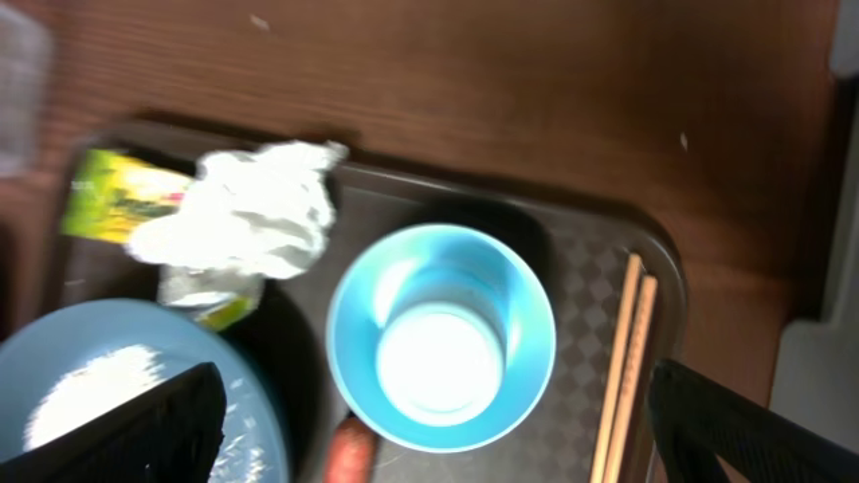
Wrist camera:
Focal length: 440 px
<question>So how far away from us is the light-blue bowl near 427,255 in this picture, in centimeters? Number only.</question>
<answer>24.7</answer>
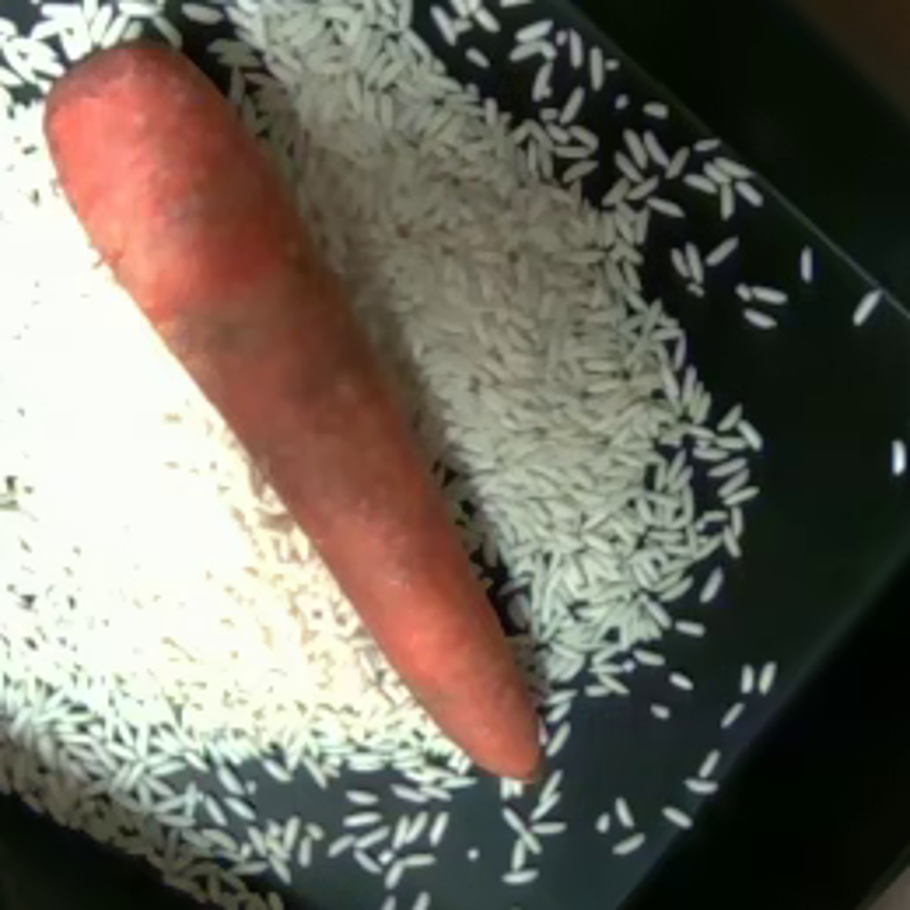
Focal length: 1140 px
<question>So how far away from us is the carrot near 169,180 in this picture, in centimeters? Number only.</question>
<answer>15.7</answer>
